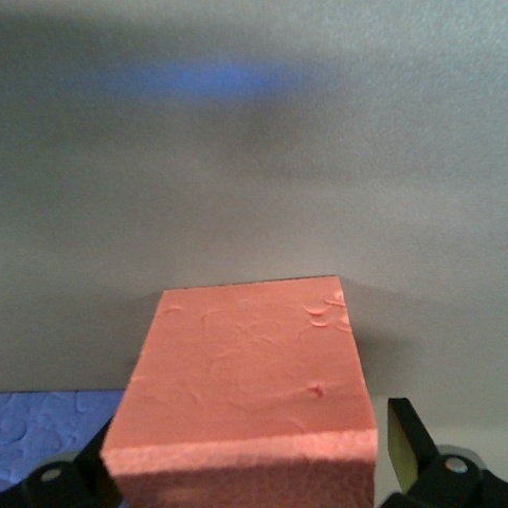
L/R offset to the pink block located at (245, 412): Left: 0.1 cm
